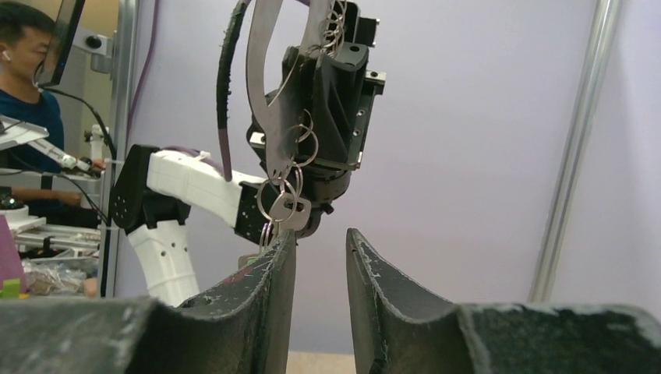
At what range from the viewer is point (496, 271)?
84.0cm

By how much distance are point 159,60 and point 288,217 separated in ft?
1.807

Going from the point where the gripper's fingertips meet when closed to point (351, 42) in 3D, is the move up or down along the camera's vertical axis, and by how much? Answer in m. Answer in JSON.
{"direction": "up", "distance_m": 0.145}

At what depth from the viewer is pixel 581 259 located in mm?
765

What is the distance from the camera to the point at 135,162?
44.3 cm

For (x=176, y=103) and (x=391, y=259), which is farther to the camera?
(x=391, y=259)

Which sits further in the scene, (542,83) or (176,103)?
(542,83)

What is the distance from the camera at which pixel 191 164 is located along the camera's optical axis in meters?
0.419

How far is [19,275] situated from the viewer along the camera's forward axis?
0.763 meters

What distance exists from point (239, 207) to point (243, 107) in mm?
413

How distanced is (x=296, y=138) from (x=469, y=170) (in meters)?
0.667

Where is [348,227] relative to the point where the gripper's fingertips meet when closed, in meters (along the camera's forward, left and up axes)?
(0.629, -0.044, -0.067)

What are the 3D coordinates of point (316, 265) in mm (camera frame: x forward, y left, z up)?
(781, 34, -176)

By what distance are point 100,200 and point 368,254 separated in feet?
2.411

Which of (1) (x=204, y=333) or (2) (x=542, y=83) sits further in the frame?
(2) (x=542, y=83)

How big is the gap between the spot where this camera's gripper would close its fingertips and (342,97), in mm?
125

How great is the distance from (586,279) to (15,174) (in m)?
1.201

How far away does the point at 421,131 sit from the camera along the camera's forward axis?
767 mm

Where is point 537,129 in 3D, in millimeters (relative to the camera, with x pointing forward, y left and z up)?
(801, -495, 143)

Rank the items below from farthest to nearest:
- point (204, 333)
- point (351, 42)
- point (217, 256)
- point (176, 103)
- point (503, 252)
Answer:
1. point (503, 252)
2. point (217, 256)
3. point (176, 103)
4. point (351, 42)
5. point (204, 333)

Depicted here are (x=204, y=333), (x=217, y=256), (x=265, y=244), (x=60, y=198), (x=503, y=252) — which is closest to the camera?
(x=204, y=333)

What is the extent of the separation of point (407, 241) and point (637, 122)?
53.4cm

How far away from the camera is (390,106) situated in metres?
0.751

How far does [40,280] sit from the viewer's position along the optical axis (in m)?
0.810

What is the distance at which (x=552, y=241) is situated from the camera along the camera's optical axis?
2.708ft

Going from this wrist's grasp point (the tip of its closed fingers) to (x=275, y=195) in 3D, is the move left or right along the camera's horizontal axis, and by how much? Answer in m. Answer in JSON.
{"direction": "left", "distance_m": 0.048}

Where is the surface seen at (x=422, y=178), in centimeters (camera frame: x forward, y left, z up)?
(78.3, -21.2, 2.6)
